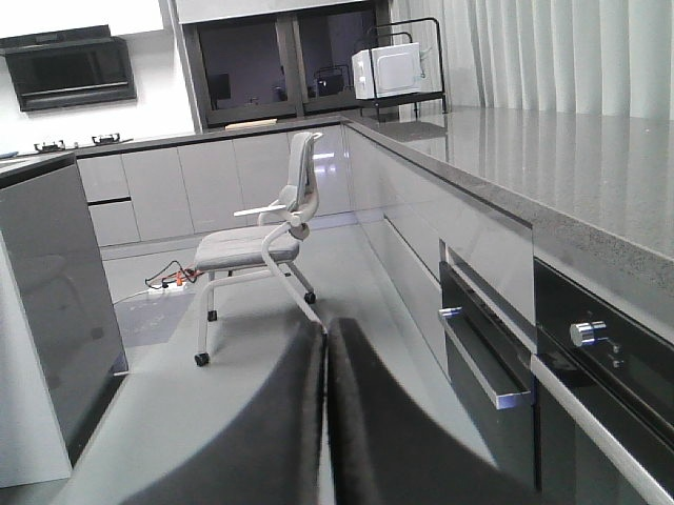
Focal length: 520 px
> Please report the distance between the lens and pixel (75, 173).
about 2012 mm
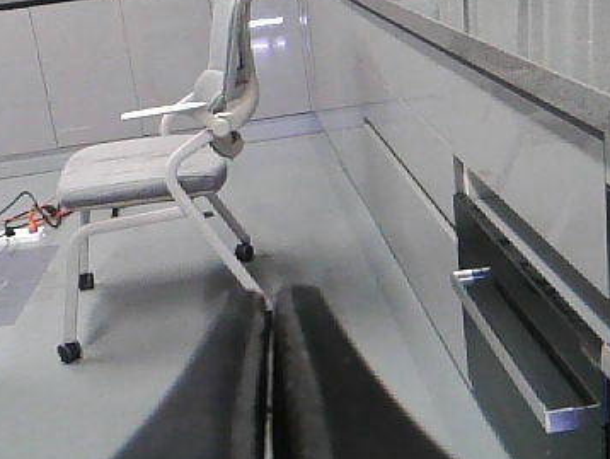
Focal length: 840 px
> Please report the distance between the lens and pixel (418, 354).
about 1850 mm
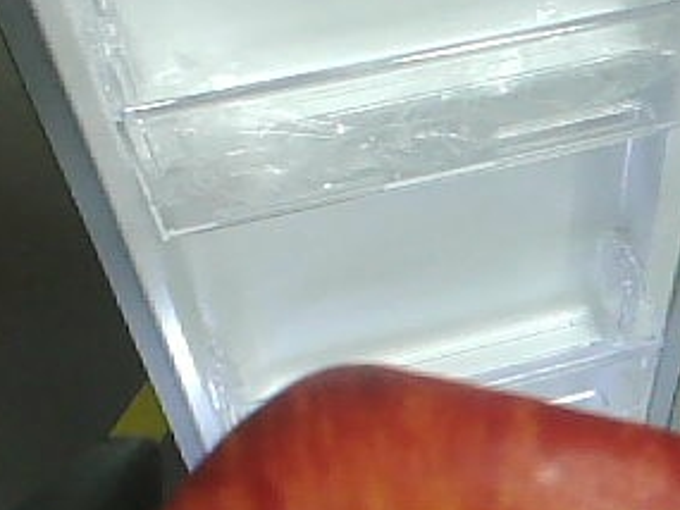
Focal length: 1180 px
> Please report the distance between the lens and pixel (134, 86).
about 544 mm
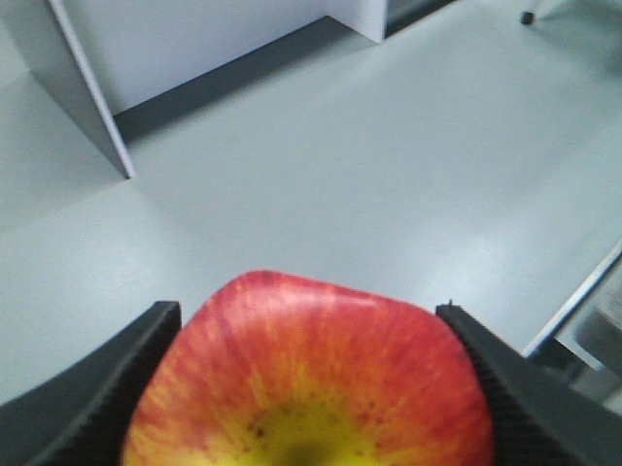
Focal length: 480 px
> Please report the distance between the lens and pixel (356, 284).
about 1267 mm
